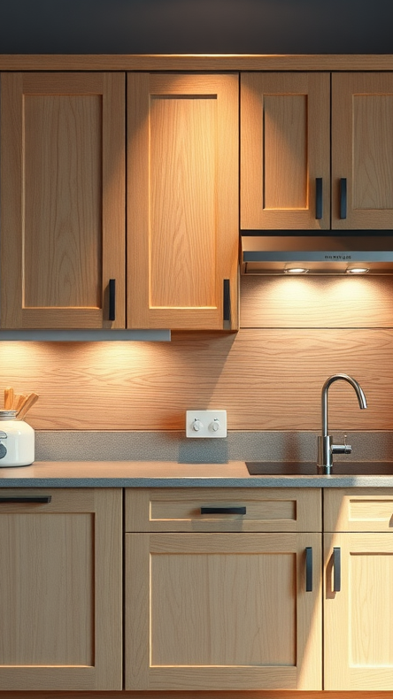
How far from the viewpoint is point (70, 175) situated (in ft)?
9.88

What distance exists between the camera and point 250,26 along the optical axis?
11.0ft

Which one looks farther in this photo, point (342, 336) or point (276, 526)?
point (342, 336)

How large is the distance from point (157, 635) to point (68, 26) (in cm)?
239

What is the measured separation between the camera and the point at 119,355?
329 cm

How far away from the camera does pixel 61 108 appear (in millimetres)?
3019

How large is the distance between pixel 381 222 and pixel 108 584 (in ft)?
5.24

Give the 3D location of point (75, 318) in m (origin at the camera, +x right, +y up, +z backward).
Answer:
(-0.44, 0.11, -3.00)

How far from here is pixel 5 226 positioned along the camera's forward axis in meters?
3.00

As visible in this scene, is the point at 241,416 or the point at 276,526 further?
the point at 241,416

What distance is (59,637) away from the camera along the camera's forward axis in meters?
2.71

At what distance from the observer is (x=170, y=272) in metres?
3.00

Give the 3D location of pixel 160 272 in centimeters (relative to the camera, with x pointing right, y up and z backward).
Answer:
(-13, 28, -300)

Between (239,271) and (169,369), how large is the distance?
0.52 meters

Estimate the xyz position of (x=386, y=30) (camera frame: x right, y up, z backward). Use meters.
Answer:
(0.77, 1.29, -3.35)

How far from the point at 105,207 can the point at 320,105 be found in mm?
861

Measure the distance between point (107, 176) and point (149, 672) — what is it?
1.74 m

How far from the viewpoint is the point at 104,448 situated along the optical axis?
3.25 meters

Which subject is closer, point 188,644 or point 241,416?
point 188,644

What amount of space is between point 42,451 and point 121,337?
0.59 m

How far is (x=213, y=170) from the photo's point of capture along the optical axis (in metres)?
3.01
